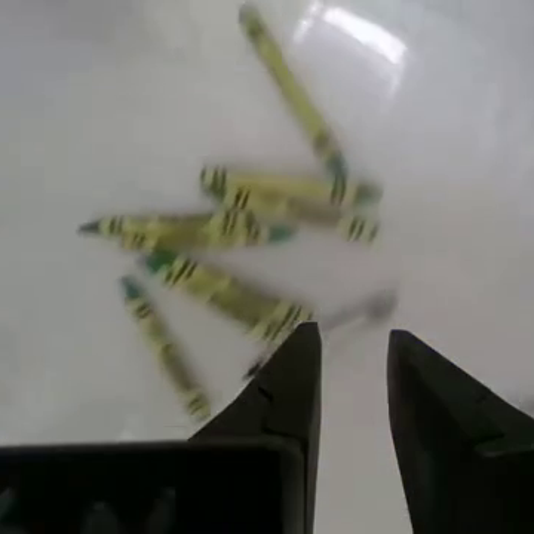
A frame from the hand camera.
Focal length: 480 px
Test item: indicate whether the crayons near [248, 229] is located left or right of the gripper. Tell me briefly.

Hmm, left.

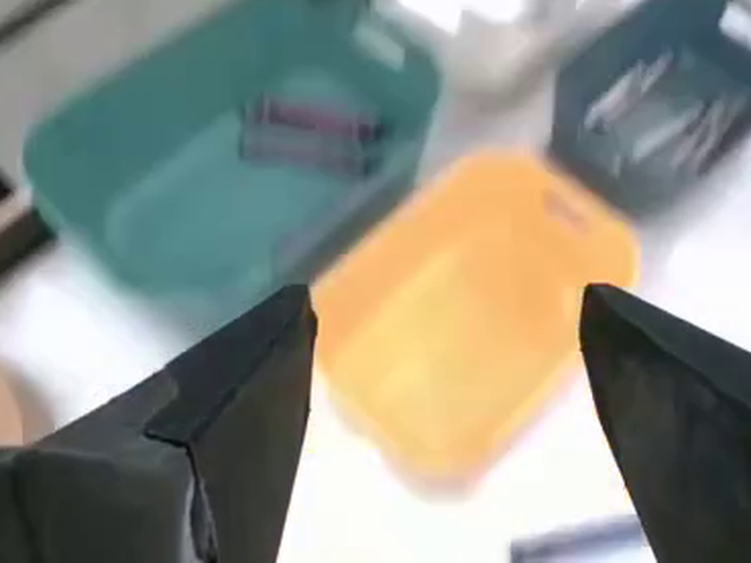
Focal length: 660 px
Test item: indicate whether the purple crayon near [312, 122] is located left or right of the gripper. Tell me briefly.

Hmm, left.

